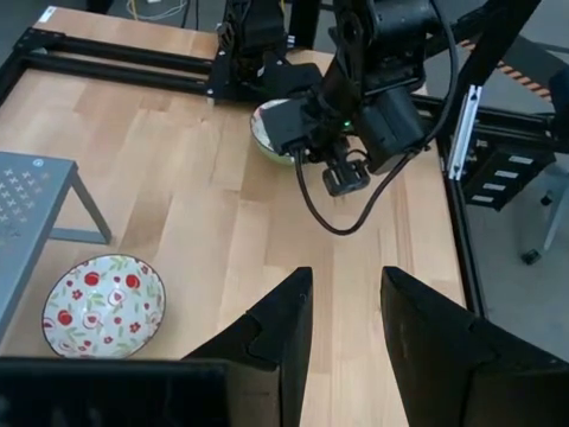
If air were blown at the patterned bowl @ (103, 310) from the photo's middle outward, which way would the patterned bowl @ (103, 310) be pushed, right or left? left
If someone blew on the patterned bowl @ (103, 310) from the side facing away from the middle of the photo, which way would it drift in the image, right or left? right
